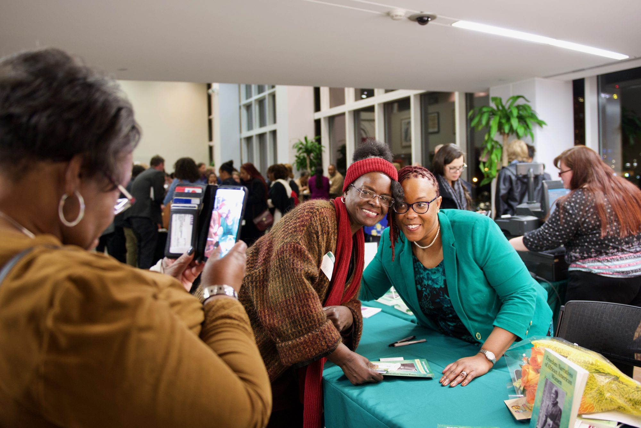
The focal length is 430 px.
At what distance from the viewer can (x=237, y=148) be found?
632 inches

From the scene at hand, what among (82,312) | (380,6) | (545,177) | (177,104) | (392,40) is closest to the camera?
(82,312)

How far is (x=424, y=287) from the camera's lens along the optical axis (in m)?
1.82

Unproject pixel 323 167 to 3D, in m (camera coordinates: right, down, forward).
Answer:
(0.08, -1.29, 11.88)

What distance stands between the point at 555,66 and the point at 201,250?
215 inches

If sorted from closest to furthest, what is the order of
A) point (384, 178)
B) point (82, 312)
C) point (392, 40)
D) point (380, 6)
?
point (82, 312) < point (384, 178) < point (380, 6) < point (392, 40)

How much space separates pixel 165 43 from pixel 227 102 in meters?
12.0

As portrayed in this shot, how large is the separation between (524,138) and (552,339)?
229 inches

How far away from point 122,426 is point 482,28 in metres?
4.48

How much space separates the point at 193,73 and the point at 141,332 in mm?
5406

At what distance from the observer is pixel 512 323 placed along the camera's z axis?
1.55 metres

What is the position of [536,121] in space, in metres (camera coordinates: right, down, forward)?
(3.08, -1.33, 6.11)

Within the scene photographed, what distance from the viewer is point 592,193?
2.46m

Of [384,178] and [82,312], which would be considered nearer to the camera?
[82,312]

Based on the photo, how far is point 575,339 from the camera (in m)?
1.69

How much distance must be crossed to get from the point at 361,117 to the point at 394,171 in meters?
9.31

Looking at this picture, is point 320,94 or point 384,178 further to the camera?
point 320,94

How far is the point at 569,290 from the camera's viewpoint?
268cm

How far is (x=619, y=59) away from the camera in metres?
5.28

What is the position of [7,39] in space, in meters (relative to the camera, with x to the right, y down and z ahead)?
(-2.91, -1.62, 3.98)

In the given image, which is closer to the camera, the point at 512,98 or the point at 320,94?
the point at 512,98

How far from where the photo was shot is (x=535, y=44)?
4594 millimetres

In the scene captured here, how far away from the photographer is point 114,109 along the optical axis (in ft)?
2.05
